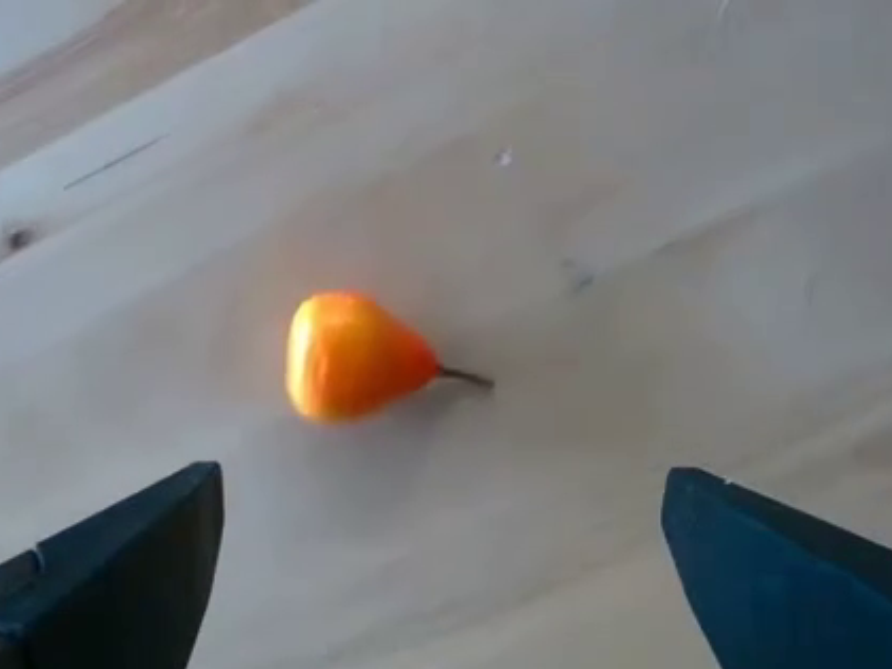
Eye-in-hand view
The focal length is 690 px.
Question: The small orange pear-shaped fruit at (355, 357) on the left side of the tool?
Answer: yes

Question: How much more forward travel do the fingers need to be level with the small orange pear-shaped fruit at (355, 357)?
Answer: 1.8 inches

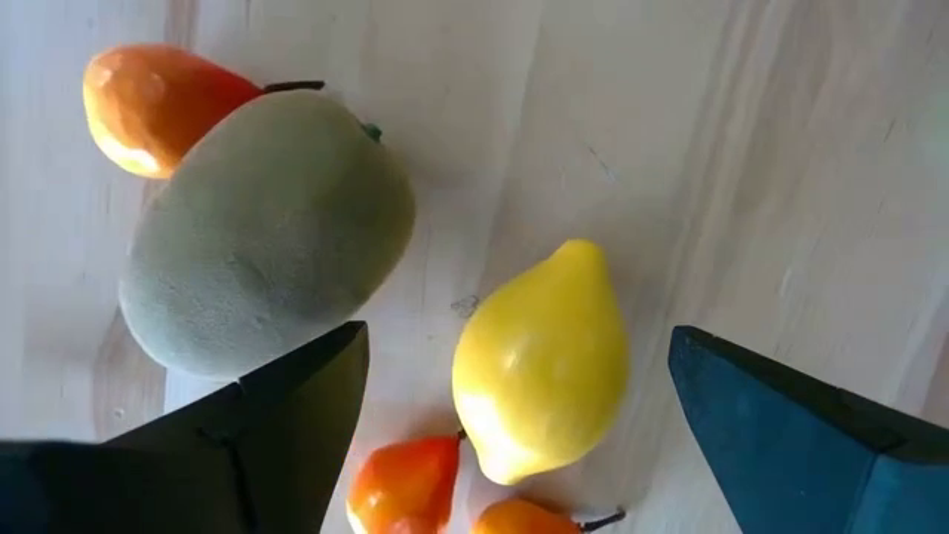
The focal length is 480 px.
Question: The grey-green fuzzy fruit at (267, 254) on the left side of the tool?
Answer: yes

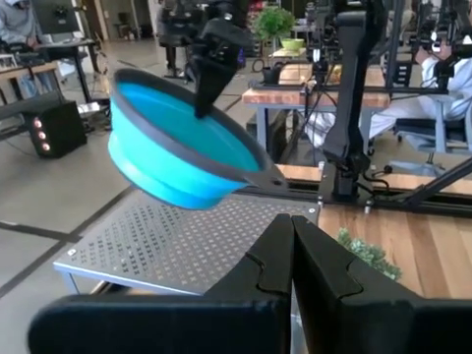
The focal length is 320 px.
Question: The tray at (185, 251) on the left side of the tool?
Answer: yes

